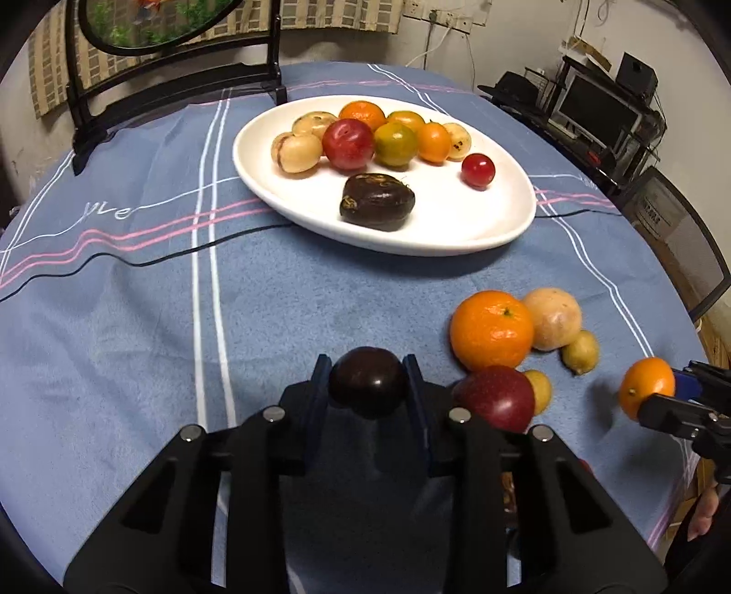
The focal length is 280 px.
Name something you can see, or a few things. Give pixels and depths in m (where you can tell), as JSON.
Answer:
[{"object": "blue tablecloth", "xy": [297, 297], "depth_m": 0.149}, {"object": "mesh chair", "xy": [676, 238]}, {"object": "dark purple plum", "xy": [368, 389], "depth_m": 0.101}, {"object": "red fruit", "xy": [496, 398], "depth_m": 0.093}, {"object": "tan fruit", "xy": [553, 318], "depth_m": 0.128}, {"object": "white oval plate", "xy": [457, 238]}]

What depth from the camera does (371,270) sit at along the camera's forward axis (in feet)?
0.543

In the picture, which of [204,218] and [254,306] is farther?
[204,218]

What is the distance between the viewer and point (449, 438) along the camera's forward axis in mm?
70

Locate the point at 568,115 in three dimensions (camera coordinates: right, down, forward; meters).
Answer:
(1.048, -0.897, 0.943)

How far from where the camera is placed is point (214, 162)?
0.702 ft

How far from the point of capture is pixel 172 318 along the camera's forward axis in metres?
0.129

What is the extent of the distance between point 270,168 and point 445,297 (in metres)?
0.159

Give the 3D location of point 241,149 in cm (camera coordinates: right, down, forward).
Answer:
(-9.2, -10.4, 17.4)

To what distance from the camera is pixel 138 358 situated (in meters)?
0.101

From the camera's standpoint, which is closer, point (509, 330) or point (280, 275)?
point (509, 330)

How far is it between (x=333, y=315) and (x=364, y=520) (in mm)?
102

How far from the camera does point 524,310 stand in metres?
0.126

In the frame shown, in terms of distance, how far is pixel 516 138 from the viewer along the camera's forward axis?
33.3 cm

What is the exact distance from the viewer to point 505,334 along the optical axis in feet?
0.383

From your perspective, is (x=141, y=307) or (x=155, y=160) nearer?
(x=141, y=307)

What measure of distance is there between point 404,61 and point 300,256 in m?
1.168

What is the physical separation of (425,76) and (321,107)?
383 millimetres
